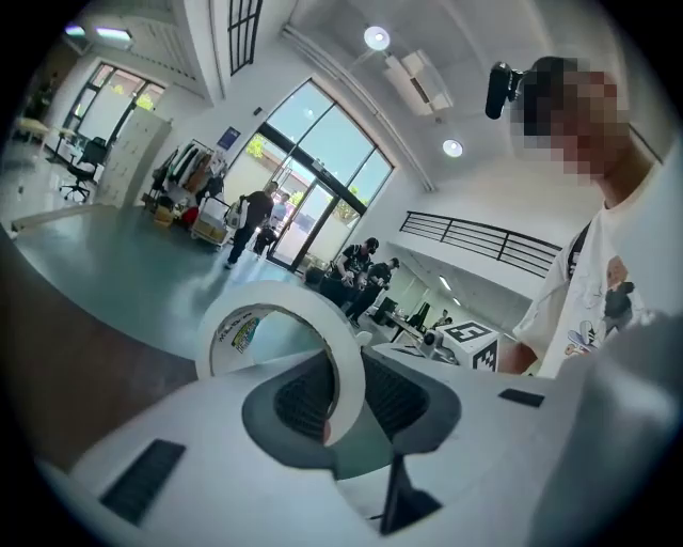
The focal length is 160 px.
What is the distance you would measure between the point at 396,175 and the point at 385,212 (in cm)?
117.8

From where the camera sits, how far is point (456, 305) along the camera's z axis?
5622 mm

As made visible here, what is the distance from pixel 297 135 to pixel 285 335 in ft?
13.569

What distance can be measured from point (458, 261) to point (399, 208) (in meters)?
2.458

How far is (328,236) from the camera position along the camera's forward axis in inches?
167.74

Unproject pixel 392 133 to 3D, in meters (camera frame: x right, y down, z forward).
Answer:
(1.290, -3.706, 3.515)

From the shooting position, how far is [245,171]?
2872 mm

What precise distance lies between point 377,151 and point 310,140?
2000mm

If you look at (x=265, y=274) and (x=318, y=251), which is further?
(x=318, y=251)

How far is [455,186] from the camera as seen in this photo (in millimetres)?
3822

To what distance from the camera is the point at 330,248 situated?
4389 mm

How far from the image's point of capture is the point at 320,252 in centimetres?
430.4

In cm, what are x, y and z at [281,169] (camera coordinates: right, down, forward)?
(-146.2, -229.5, 321.7)

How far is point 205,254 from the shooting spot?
6.814 feet

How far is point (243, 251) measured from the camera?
328.2 centimetres

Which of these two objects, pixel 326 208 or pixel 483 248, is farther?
pixel 326 208

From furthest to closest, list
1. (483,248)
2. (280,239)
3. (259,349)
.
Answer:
(280,239)
(483,248)
(259,349)

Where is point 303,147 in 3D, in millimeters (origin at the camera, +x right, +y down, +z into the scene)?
(-981, -2890, 3248)

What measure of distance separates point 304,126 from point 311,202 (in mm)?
1891

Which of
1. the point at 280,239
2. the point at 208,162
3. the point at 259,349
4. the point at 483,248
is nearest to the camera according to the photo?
the point at 259,349

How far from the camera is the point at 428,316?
629.9cm

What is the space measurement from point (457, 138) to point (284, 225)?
191.46 inches
